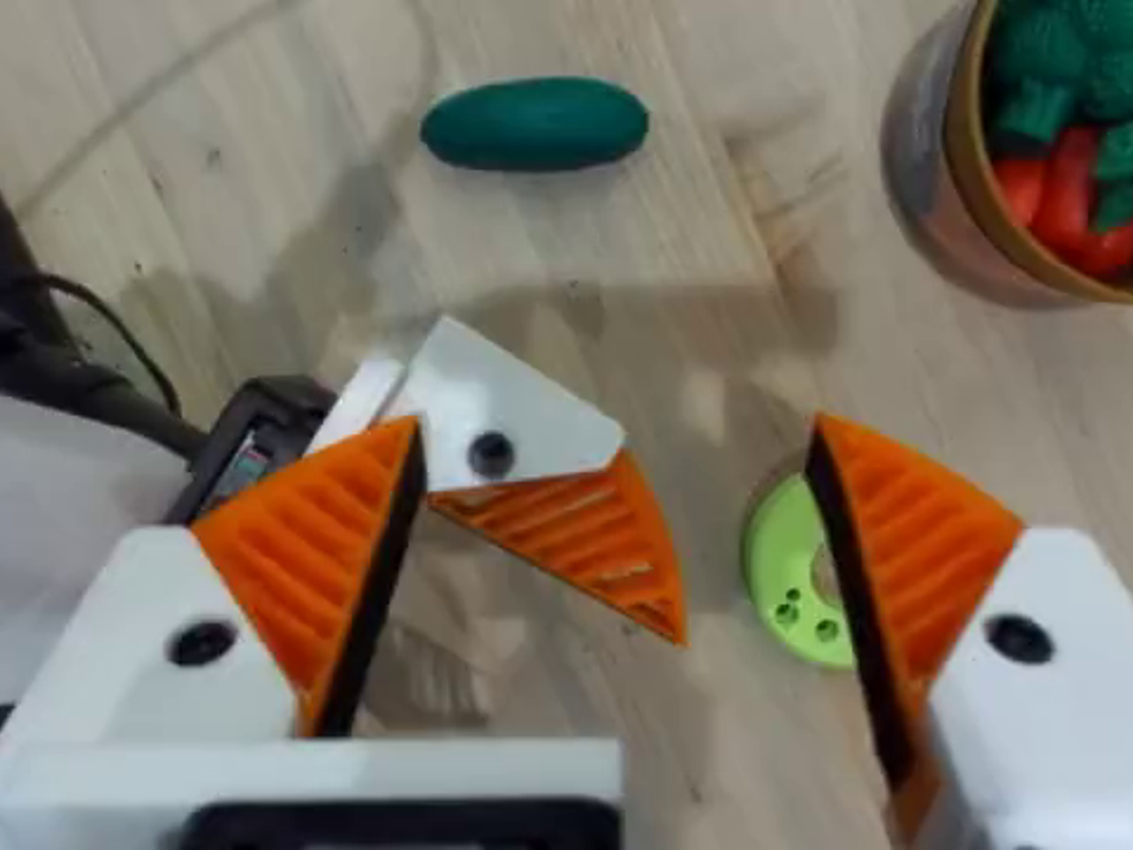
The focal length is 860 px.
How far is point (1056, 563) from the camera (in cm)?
12.1
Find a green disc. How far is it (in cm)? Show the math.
Pixel: (796, 567)
Opposite edges: (770, 493), (810, 660)
Apparent span = sqrt((810 - 770)**2 + (660 - 493)**2) = 172 px
Physical span ~ 7.3 cm
Distance = focal length * physical span / apparent span = 860 * 7.3 / 172 = 36.5 cm
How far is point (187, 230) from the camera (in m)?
0.360
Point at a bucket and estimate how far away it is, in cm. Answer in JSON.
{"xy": [1051, 164], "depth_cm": 31.0}
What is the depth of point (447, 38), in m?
0.354
